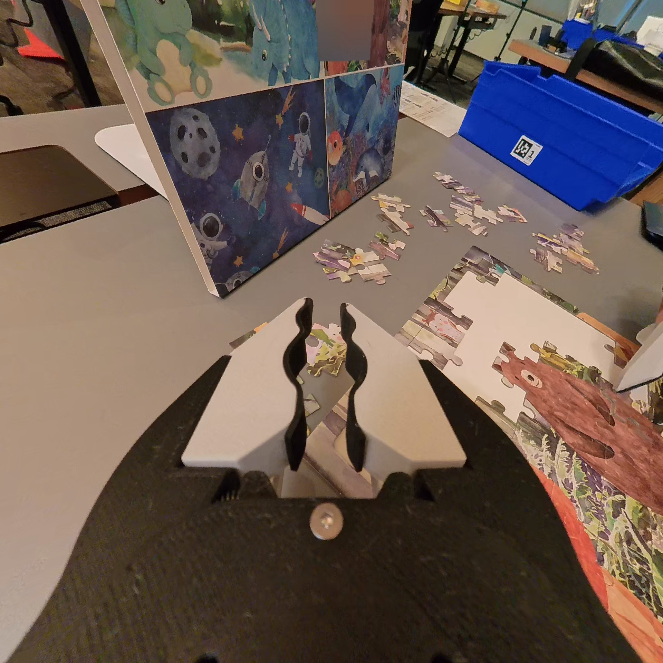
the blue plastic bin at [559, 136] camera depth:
42.8 cm
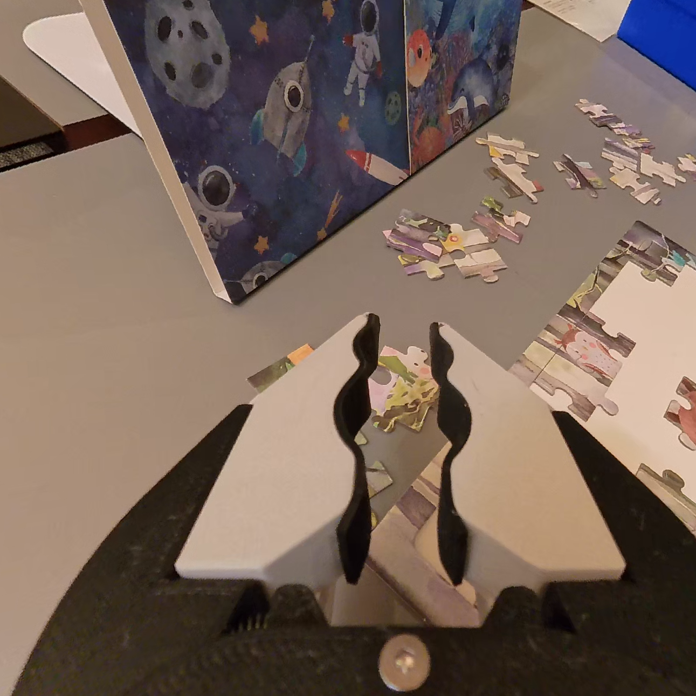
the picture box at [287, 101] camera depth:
19.2 cm
